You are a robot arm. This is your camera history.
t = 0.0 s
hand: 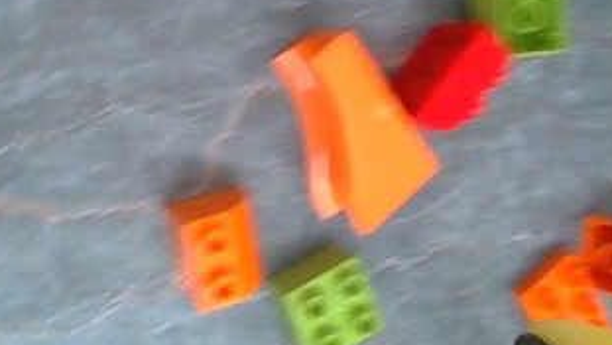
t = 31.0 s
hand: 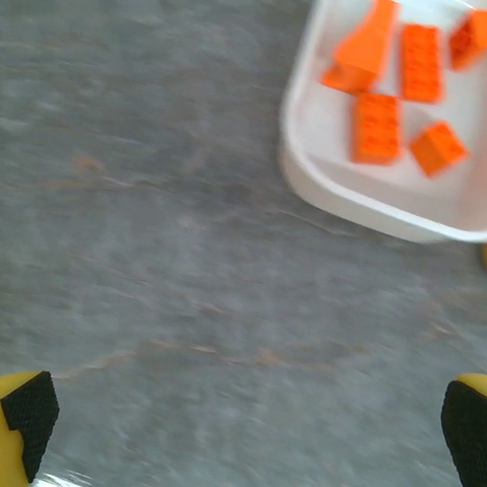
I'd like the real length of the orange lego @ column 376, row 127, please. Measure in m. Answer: 0.051 meters
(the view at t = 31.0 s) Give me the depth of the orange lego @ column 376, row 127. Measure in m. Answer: 0.282 meters
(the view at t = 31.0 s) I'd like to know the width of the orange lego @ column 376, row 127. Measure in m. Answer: 0.034 meters
